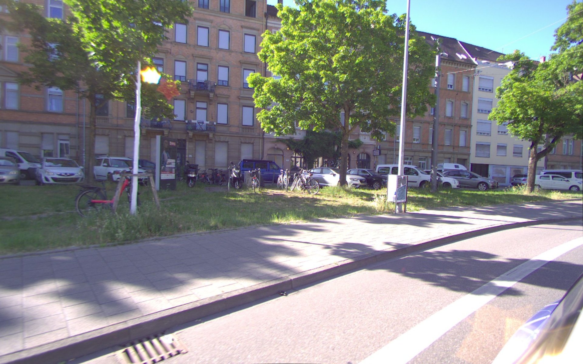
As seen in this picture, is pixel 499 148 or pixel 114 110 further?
pixel 499 148

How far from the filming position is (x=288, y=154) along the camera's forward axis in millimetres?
31183

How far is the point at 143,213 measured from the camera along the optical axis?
641cm

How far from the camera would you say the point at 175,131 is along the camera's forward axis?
91.3ft

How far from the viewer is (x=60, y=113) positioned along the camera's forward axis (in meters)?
25.2

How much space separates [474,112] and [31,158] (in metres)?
45.8

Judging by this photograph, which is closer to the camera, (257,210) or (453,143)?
(257,210)

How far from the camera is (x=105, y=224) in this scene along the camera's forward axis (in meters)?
5.82

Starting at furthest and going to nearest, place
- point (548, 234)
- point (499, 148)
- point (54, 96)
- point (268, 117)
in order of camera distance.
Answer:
point (499, 148) → point (54, 96) → point (268, 117) → point (548, 234)

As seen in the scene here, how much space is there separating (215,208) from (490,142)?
41.6m

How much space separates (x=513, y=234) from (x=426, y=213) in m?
2.52

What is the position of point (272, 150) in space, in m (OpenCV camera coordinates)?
(-1.77, -3.25, 36.10)

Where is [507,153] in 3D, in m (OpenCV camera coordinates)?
(29.17, -3.17, 39.97)

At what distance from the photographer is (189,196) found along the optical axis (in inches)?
467

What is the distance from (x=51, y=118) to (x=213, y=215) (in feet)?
85.7

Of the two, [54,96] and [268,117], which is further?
[54,96]

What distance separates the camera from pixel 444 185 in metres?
19.8

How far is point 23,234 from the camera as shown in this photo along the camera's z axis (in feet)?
16.3

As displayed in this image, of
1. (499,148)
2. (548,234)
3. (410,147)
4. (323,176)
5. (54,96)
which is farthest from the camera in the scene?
(499,148)

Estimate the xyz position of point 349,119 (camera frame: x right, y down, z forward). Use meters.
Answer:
(4.05, -3.72, 19.61)

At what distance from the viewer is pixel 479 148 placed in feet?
126

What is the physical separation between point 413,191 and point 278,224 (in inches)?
507

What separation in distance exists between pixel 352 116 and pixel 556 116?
12.5 metres
